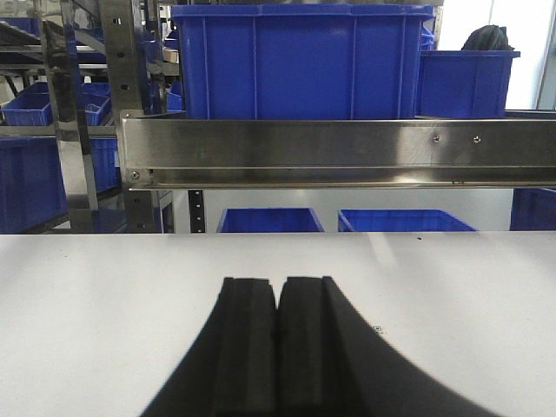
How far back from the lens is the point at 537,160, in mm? The depth is 619 mm.
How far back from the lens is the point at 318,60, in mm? The depth is 595 mm.
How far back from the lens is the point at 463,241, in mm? The depth is 641 mm.
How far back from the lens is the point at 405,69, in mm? The depth is 601 mm.
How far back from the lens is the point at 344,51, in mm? The depth is 592 mm.
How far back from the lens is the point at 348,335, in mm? The depth is 86 mm.
